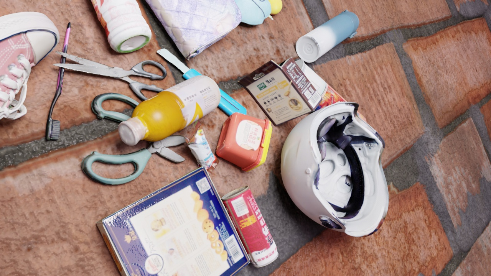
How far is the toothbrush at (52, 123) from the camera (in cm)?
51.5
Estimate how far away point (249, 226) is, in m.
0.590
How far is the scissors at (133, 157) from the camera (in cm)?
55.5
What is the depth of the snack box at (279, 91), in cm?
68.8
